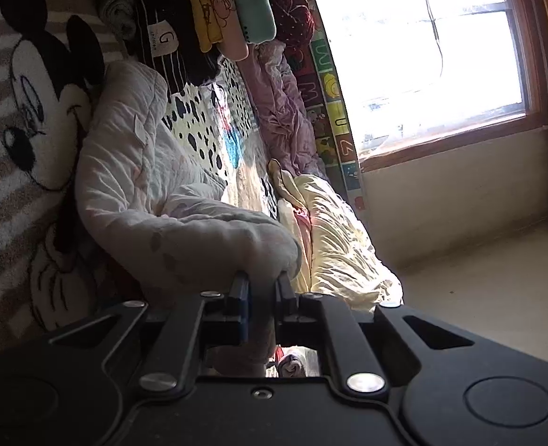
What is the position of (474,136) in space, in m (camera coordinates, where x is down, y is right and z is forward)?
(-0.500, 1.225, 1.840)

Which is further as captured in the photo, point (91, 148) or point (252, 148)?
point (252, 148)

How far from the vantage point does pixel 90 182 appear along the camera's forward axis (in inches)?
7.53

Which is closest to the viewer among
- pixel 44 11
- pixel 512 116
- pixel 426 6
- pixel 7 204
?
pixel 7 204

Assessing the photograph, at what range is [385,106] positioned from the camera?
5.960 ft

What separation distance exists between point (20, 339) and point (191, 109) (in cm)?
48.8

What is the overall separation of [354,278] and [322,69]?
1.10 m

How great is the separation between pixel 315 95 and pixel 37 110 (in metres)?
1.70

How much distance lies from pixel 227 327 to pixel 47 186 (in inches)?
7.25

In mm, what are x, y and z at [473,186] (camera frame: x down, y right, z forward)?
(-209, 1277, 1979)

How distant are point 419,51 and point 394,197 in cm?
87.1

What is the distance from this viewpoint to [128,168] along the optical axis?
0.732 feet

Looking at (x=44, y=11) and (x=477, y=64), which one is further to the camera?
(x=477, y=64)

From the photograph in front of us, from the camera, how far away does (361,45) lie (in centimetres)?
166.7

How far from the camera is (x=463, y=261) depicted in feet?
6.78

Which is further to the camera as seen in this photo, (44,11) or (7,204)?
(44,11)

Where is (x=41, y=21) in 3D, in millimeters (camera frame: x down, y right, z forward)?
(-162, -192, 206)

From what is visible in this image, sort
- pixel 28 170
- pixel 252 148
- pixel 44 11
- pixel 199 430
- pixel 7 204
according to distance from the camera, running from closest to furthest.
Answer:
1. pixel 199 430
2. pixel 7 204
3. pixel 28 170
4. pixel 44 11
5. pixel 252 148

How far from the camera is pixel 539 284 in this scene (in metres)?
1.64

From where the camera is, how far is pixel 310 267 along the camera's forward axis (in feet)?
3.89

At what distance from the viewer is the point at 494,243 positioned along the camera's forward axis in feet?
6.84

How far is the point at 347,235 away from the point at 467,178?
1.18 meters

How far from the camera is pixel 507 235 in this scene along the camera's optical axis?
6.887 feet
